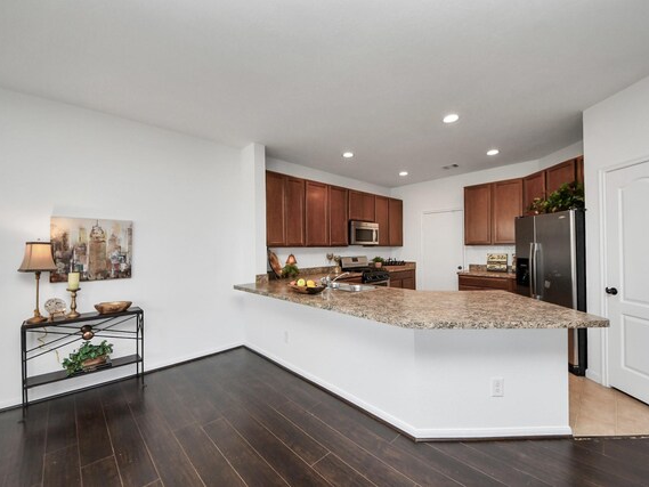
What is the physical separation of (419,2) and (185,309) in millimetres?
3564

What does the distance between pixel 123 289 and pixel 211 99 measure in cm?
211

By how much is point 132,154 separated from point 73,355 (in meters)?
2.01

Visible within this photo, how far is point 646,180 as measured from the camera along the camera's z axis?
220cm

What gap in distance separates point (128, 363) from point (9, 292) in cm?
111

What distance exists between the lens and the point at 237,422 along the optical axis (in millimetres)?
2258

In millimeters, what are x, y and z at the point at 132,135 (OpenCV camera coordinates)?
(-2013, -1145, 3156)

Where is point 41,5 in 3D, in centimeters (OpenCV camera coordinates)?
(-154, -131, 167)

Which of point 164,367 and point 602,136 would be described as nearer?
point 602,136

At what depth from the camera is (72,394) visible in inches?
111

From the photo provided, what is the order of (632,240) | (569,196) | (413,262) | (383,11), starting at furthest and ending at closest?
(413,262)
(569,196)
(632,240)
(383,11)

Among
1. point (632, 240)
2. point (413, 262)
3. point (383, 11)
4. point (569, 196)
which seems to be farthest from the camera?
point (413, 262)

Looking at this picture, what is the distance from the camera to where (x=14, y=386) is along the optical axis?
260 centimetres

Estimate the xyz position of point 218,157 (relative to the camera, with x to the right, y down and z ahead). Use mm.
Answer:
(-1339, -1090, 3745)

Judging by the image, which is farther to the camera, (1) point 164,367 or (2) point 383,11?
(1) point 164,367

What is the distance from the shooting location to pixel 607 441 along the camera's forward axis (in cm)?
182

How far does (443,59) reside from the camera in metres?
1.99

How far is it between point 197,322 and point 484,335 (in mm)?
3110

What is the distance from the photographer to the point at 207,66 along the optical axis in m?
2.17

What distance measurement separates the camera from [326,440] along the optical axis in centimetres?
199

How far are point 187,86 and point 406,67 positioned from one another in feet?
5.78

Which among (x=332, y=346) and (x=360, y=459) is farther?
(x=332, y=346)

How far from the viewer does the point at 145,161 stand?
3233 mm
